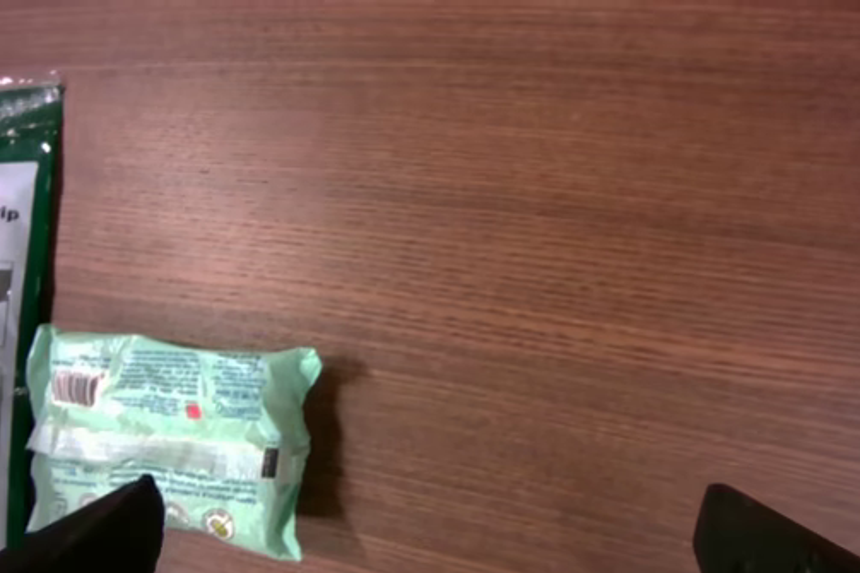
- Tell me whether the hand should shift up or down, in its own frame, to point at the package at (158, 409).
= down
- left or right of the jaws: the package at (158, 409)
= left
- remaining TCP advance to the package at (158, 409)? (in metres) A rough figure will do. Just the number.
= 0.10
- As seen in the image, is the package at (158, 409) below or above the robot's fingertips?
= above
